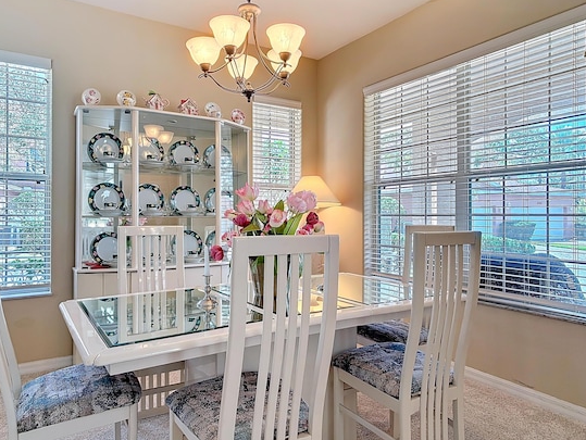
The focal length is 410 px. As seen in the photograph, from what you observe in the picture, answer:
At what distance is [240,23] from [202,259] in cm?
200

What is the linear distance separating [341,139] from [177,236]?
2232 millimetres

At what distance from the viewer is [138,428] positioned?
2225mm

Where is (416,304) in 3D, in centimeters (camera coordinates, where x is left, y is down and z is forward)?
(-49, 33, 165)

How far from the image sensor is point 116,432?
1864 mm

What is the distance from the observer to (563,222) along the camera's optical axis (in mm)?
2560

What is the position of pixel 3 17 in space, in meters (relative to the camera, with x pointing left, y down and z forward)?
(2.11, -1.47, 2.89)

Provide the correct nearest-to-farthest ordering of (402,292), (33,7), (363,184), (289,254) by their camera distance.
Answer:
(289,254), (402,292), (33,7), (363,184)

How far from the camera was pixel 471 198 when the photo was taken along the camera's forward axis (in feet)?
10.1

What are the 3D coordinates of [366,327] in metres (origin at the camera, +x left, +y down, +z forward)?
(-0.44, 0.65, 2.52)

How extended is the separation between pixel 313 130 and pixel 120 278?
2.82m

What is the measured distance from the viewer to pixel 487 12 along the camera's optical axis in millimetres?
2915

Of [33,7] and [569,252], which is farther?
[33,7]

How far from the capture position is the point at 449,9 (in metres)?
3.16

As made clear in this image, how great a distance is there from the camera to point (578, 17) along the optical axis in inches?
96.4

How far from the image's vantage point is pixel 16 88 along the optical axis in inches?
116

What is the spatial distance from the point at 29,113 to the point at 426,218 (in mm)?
3185

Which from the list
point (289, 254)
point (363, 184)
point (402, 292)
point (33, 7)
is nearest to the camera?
point (289, 254)

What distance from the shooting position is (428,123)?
3.38 meters

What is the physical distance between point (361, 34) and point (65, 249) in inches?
126

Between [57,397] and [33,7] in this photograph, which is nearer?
[57,397]

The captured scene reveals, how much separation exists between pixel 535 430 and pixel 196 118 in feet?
10.2

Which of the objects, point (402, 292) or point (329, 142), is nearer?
point (402, 292)
